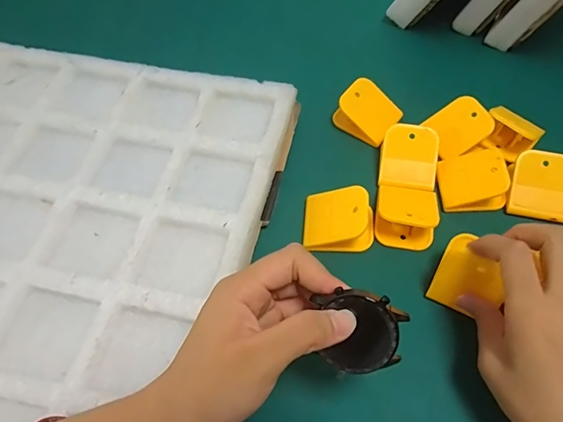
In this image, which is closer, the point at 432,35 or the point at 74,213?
the point at 74,213

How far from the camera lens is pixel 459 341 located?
0.295 metres

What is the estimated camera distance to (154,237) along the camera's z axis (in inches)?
12.97

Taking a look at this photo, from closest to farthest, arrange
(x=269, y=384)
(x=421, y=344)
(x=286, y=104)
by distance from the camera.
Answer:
(x=269, y=384) → (x=421, y=344) → (x=286, y=104)

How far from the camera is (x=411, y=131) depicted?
36.4cm

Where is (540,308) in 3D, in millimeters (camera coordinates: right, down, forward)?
(141, 53, 224)

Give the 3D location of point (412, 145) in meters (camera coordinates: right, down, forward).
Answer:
(0.113, -0.057, 0.363)

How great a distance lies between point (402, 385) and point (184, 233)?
0.626ft

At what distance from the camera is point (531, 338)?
22.3 centimetres

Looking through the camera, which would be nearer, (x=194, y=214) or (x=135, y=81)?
(x=194, y=214)

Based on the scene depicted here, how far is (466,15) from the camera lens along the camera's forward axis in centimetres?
44.7

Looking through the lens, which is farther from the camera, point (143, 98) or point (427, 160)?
point (143, 98)

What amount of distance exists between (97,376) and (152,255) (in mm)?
86

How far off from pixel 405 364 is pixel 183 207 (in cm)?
19.7

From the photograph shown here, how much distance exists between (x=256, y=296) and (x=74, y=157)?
22.9 centimetres

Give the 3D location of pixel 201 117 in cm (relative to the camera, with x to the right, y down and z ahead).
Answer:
(-6.8, -8.1, 38.1)

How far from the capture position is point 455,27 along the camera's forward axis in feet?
1.514

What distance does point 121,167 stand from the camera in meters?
0.365

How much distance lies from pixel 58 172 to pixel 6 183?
3.9 centimetres

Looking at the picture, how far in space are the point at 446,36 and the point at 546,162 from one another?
0.680 ft

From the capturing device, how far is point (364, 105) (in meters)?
0.394

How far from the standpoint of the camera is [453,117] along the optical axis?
379 mm

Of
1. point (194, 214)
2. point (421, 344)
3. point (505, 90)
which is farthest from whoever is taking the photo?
point (505, 90)
